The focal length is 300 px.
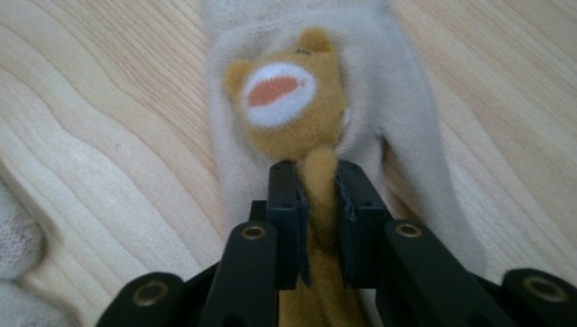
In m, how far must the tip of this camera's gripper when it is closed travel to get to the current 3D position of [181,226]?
0.053

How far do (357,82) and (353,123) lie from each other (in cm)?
1.6

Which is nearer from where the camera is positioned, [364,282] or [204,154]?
[364,282]

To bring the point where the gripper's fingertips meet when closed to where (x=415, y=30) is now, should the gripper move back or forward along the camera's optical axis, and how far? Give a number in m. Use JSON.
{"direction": "forward", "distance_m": 0.020}

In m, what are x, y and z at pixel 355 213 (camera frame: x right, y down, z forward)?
(0.016, 0.012, 0.071)

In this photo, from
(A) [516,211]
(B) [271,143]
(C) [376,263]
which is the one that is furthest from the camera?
(A) [516,211]

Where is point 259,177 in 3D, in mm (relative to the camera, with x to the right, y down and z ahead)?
(-9, 5, 97)

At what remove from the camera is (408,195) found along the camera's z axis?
0.105m

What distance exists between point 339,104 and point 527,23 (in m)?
0.109

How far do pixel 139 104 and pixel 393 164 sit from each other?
0.346 ft

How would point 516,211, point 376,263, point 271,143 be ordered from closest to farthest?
1. point 376,263
2. point 271,143
3. point 516,211

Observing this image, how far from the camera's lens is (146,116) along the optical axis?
12.4 cm

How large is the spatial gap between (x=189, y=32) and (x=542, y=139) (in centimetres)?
15.8

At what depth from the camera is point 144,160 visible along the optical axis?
0.395 ft

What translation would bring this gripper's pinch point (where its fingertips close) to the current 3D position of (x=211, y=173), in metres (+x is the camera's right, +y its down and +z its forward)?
(-0.040, -0.002, 0.007)

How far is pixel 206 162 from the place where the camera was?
12.0 cm

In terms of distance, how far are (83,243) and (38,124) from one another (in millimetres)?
55

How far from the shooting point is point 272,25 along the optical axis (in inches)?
4.29

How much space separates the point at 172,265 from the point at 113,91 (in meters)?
0.077

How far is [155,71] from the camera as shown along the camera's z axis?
0.423 feet

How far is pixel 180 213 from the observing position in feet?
0.380

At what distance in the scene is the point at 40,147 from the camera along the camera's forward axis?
0.121 metres

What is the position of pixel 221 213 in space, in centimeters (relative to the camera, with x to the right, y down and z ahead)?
(-2.6, 2.0, 11.6)

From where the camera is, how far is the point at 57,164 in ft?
0.393

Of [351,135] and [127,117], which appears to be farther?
[127,117]

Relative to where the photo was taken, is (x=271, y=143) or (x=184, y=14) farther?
(x=184, y=14)

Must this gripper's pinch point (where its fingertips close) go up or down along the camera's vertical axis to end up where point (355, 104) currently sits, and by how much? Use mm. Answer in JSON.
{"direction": "up", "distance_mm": 26}
